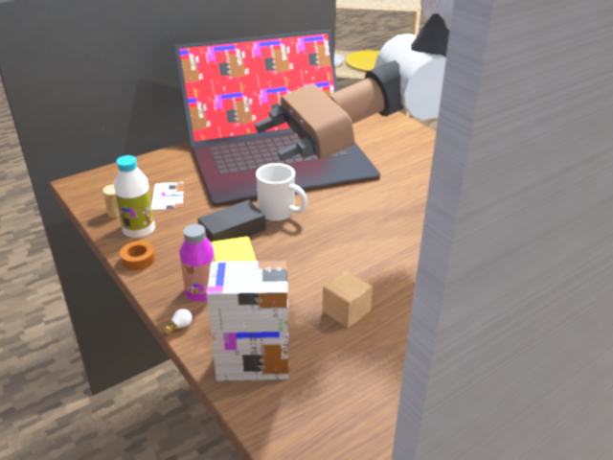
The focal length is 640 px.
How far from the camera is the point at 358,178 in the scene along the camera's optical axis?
1238 mm

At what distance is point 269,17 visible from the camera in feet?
4.876

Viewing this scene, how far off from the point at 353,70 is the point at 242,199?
176.7cm

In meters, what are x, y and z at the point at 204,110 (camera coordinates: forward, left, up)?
(1.333, 0.211, 0.246)

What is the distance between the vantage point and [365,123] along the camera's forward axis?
1453 millimetres

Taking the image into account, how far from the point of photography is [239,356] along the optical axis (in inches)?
32.20

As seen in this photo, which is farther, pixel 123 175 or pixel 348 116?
pixel 123 175

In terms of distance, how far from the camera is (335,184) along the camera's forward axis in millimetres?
1228

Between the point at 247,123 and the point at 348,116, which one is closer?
the point at 348,116

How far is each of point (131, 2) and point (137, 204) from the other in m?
0.471

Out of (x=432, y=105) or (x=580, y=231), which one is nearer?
(x=580, y=231)

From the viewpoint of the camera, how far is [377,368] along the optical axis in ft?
2.831

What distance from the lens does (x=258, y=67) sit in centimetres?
135.2

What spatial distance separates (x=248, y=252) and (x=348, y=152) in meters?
0.400

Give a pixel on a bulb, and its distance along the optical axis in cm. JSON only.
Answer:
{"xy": [178, 321], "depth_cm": 90.7}

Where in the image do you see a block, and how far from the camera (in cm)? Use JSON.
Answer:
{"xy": [347, 298], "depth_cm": 90.0}

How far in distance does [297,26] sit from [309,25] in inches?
1.46

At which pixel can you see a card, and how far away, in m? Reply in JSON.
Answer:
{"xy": [168, 195], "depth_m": 1.202}

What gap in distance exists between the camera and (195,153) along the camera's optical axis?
1.310 meters

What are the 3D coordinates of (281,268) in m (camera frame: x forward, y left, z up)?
(0.792, 0.031, -0.048)
